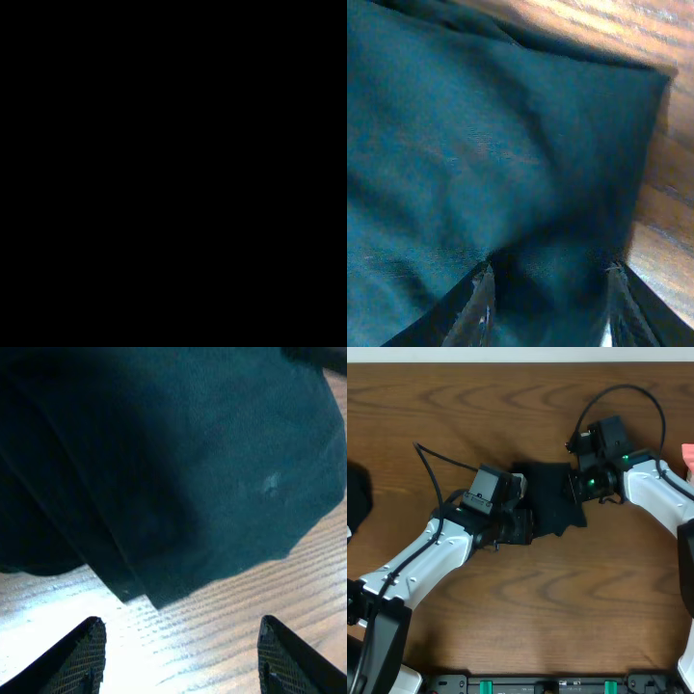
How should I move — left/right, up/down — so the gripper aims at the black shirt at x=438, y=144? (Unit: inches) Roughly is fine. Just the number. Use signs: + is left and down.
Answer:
2, -1
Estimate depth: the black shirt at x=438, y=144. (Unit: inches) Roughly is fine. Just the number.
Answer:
5
